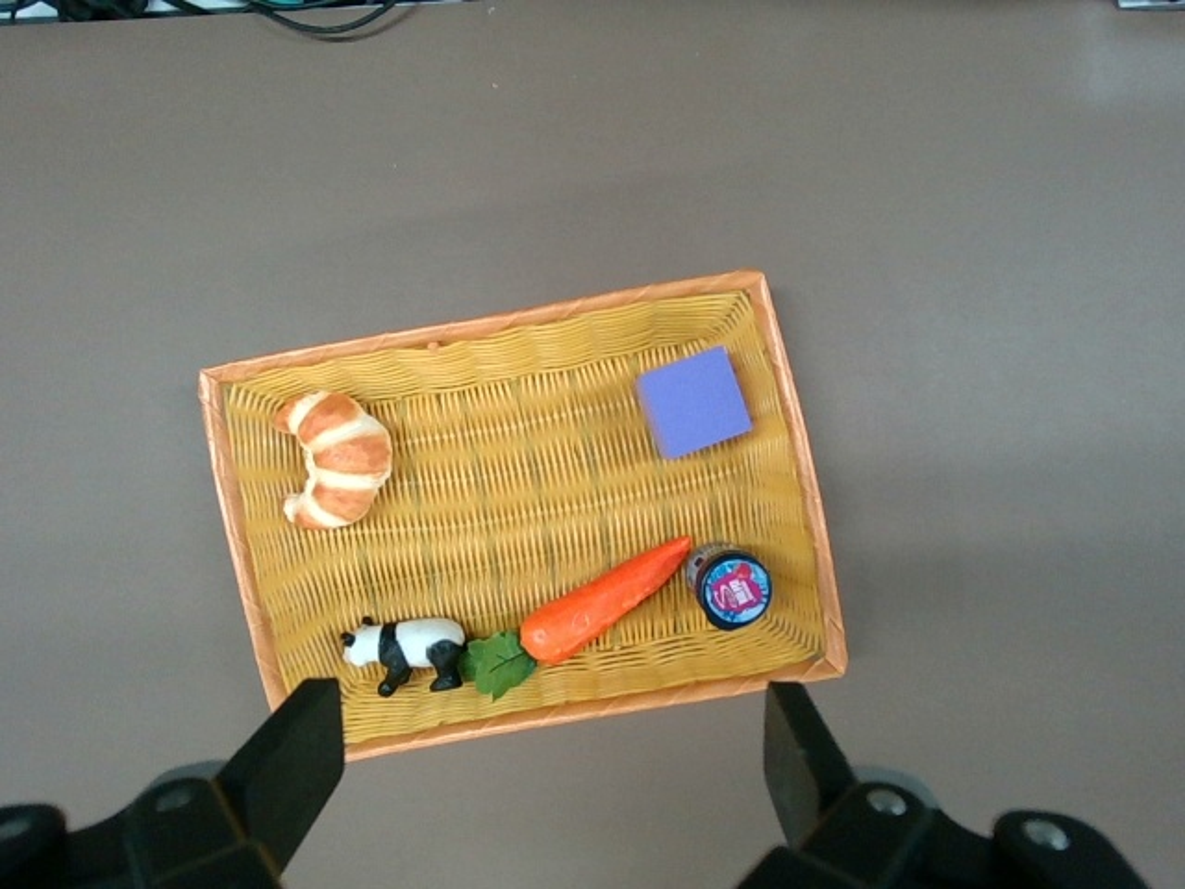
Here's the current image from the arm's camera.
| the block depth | 48 centimetres |
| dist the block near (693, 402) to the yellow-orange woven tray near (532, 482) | 14 centimetres |
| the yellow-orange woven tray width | 28 centimetres |
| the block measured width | 6 centimetres |
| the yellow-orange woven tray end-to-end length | 40 centimetres |
